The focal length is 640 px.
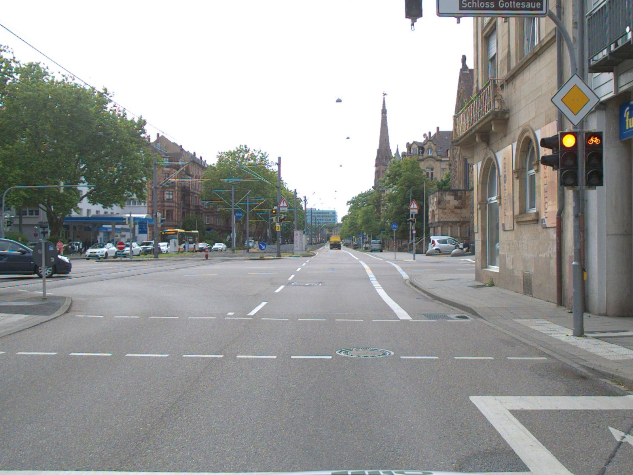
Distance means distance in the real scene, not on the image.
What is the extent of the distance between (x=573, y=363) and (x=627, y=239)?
203 inches

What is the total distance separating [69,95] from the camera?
6937 cm

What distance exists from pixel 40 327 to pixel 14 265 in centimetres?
1434

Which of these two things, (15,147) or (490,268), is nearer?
(490,268)

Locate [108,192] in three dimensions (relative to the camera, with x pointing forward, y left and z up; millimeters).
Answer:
(75855, 24189, 4940)

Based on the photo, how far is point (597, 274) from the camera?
1215cm

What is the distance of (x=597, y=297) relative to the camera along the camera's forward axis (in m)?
12.1

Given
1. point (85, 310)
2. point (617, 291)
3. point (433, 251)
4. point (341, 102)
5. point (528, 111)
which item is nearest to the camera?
point (617, 291)

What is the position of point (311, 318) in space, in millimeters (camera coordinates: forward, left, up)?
(12268, 99, -1482)

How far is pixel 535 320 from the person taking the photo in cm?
1172

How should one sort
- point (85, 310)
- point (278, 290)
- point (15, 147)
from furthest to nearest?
point (15, 147)
point (278, 290)
point (85, 310)

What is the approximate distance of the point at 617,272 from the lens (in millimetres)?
11863

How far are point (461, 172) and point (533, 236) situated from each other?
6411 cm

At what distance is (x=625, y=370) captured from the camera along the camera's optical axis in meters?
6.92

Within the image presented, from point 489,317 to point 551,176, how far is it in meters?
3.75

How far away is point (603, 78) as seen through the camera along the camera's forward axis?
1196cm

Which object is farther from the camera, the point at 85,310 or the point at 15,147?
the point at 15,147

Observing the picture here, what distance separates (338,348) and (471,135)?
13.3m

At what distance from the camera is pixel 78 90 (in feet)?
244

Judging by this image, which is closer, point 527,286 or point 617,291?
point 617,291

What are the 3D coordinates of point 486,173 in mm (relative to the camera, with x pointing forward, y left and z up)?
(20598, -5539, 1996)

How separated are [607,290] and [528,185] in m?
4.96

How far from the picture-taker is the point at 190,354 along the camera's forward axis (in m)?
8.22
